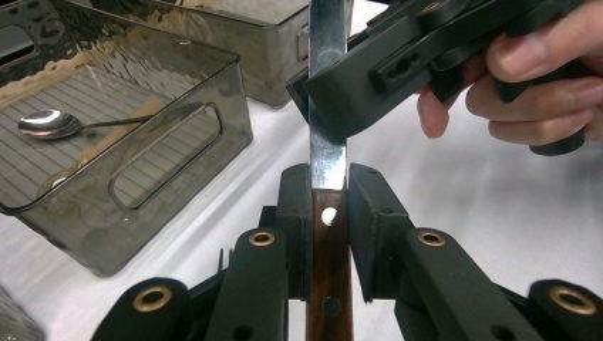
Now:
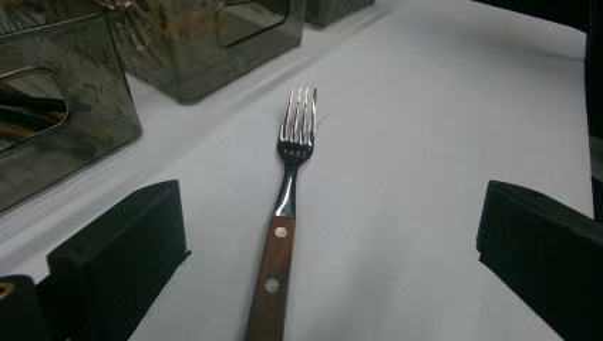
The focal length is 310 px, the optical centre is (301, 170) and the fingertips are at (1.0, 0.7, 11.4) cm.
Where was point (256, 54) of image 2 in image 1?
[199, 174]
